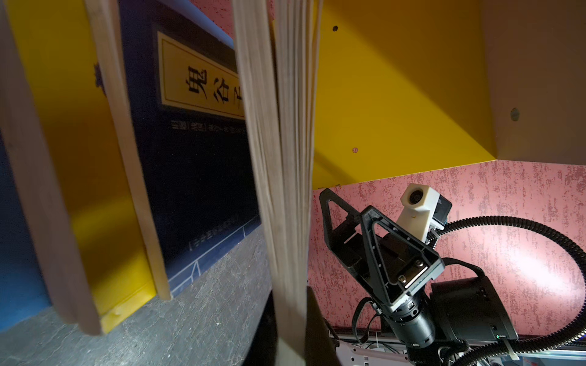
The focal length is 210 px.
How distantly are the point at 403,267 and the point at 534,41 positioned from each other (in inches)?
7.19

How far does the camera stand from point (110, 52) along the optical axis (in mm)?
84

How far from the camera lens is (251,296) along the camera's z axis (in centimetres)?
46.4

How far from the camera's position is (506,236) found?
0.601 metres

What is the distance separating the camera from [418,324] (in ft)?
0.778

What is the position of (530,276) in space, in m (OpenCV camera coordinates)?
(0.706, 0.260, 0.605)

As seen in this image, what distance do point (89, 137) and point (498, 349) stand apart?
1.181 feet

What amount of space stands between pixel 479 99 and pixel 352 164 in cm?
13.0

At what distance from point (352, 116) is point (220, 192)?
6.76 inches

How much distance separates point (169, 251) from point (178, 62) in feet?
0.290

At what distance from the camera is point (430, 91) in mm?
210

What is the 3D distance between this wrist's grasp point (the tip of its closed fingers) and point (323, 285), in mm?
793

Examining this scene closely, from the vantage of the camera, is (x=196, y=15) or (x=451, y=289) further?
(x=451, y=289)

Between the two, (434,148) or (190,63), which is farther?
(434,148)

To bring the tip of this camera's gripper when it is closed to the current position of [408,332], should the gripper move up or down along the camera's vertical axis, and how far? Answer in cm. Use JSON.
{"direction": "down", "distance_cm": 11.3}

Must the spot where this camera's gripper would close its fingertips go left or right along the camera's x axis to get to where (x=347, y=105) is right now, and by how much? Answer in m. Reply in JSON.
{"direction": "right", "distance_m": 0.066}

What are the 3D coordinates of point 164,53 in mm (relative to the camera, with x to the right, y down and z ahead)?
(-61, -58, 99)

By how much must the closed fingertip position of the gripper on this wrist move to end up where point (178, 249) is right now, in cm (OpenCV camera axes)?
(-5.5, -1.9, 0.9)

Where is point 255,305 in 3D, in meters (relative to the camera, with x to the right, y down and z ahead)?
(-0.080, 0.265, 0.472)

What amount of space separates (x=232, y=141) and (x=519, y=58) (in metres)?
0.223

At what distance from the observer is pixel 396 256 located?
207 millimetres

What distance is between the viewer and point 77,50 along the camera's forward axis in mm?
80

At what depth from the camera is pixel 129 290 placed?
0.289 feet

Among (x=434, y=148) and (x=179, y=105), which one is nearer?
(x=179, y=105)

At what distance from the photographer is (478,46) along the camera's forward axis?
0.193 m

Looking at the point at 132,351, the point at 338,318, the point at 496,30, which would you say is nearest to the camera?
the point at 496,30

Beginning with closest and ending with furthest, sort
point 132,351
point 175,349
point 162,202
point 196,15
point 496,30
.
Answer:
point 162,202 → point 196,15 → point 496,30 → point 132,351 → point 175,349
